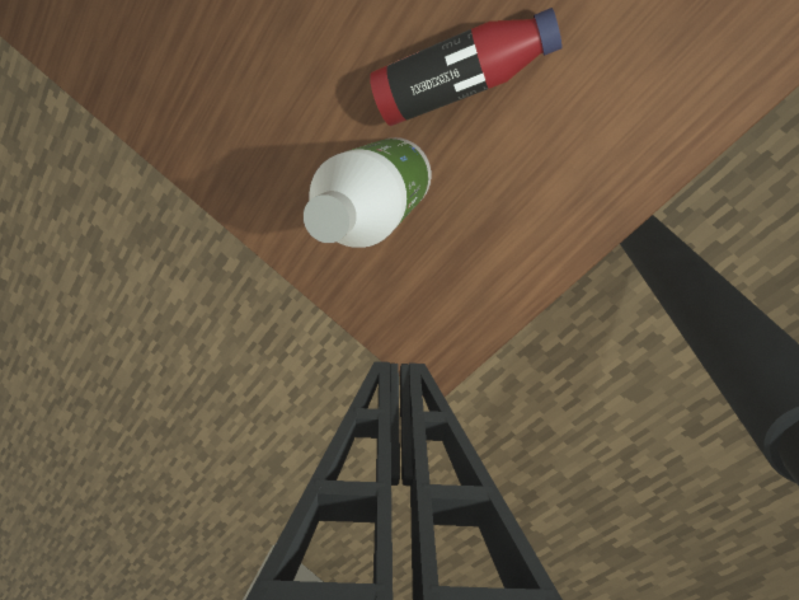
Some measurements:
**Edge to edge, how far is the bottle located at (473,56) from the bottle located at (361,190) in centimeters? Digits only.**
1.1

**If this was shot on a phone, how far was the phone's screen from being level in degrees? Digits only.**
27

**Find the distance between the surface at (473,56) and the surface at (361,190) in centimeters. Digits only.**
14.3

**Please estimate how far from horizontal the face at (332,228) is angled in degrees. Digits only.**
0

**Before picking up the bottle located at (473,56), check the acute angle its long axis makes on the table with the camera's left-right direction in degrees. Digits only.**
20

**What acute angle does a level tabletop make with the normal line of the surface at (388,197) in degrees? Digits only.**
31

